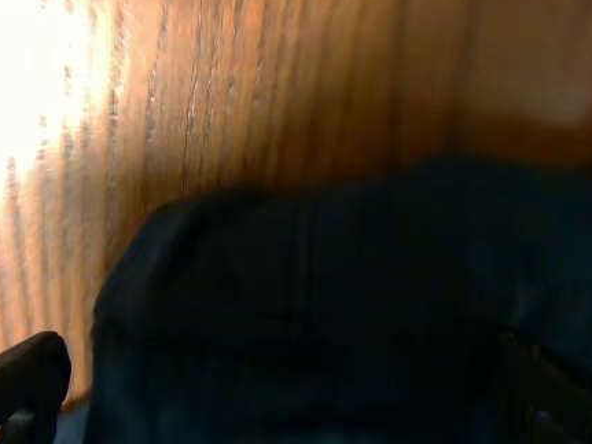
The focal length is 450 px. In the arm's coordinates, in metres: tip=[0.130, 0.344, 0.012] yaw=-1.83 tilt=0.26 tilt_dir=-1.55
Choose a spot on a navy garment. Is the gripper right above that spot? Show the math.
Navy garment: at (300, 312)
Going straight down, the gripper lands at: (276, 355)
Offset right in the image ≈ 0.004 m
Offset up in the image ≈ 0.010 m
Image right, in the arm's axes = (cos(yaw), sin(yaw)) = (cos(-1.83), sin(-1.83)) = (-0.256, -0.967)
Image up, in the arm's axes = (-sin(yaw), cos(yaw)) = (0.967, -0.256)
Move = offset right × image right + offset up × image up = 0.004 × (-0.256, -0.967) + 0.010 × (0.967, -0.256) = (0.009, -0.006) m
Goal = tip + move = (0.130, 0.344) + (0.009, -0.006) = (0.139, 0.338) m
Distance to move = √(0.009² + (-0.006)²) = 0.011 m
Lined up (within 0.02 m)? 0.011 < 0.02, so yes
